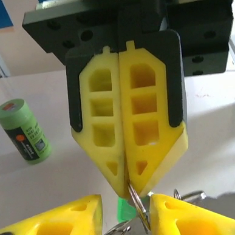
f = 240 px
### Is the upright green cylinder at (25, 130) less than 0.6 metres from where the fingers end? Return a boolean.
true

